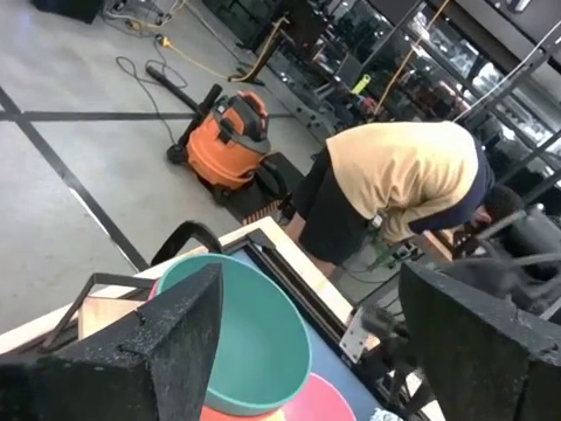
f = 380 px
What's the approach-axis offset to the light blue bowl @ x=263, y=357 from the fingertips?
16.1 centimetres
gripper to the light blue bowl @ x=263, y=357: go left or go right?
left
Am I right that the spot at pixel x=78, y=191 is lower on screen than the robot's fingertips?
no
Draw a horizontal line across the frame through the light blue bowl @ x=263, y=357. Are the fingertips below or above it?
above
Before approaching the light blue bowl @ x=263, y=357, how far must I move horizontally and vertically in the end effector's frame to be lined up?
left: 2.3 centimetres, down: 16.6 centimetres
